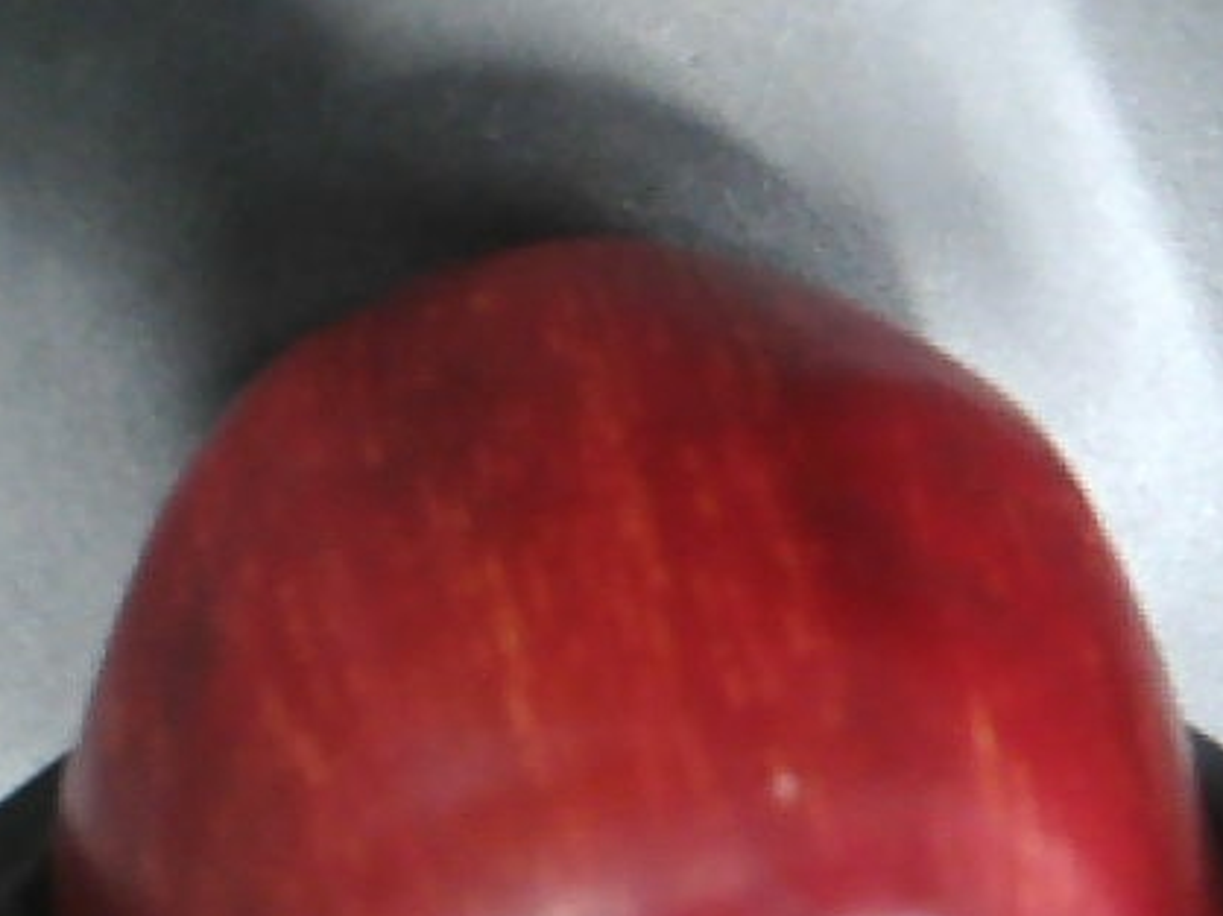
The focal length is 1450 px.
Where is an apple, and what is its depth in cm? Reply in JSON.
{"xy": [630, 785], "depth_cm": 7.1}
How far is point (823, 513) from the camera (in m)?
0.079
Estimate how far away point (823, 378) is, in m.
0.087
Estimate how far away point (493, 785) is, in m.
0.072
